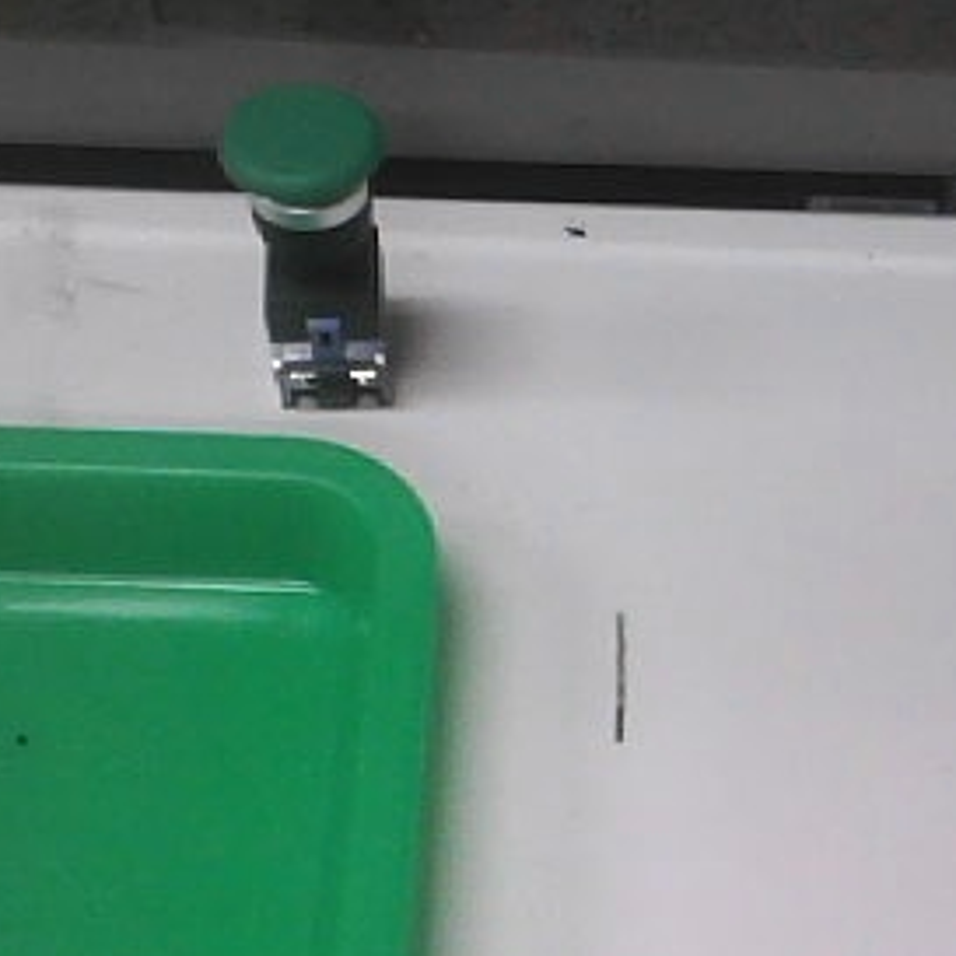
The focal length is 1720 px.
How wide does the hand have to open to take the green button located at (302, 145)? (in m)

~0.036 metres

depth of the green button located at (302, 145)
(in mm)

~404 millimetres

